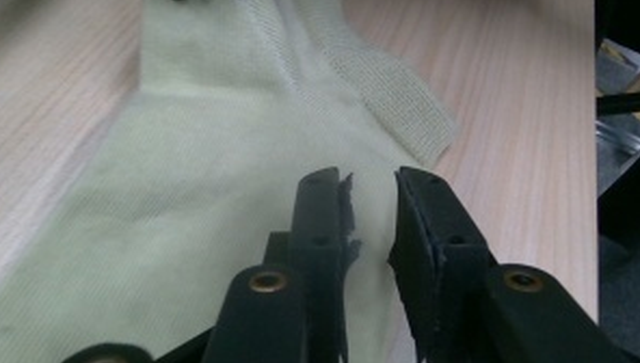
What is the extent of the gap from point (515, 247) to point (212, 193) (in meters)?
0.091

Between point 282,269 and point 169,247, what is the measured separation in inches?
1.26

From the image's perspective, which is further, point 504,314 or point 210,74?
point 210,74

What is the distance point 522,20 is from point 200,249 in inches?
6.71

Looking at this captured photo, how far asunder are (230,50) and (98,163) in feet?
0.133

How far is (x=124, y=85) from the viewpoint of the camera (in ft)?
0.400

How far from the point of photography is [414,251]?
0.085 metres

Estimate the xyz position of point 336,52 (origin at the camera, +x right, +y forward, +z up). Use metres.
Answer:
(0.005, 0.148, 0.041)

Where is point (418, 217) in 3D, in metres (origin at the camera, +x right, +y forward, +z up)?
(0.018, 0.084, -0.006)

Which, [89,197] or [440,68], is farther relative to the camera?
[440,68]

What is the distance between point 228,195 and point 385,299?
0.131 ft

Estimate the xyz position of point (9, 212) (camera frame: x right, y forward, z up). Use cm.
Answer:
(-6.6, 9.9, -0.7)

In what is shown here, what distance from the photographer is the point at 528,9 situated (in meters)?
0.201

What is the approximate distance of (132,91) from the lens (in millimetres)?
120

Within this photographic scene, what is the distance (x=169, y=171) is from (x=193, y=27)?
0.043 m

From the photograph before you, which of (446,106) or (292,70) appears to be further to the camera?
(446,106)

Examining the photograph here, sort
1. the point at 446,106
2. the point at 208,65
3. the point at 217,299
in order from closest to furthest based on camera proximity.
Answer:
the point at 217,299 → the point at 208,65 → the point at 446,106

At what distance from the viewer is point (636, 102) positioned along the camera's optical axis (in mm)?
1122

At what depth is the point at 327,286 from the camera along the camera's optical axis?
70 mm

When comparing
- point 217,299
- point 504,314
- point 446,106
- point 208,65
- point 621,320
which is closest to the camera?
point 504,314

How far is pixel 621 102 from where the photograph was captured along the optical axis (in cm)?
114.0

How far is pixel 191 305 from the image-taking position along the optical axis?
8.6cm

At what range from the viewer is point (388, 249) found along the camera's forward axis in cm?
10.6
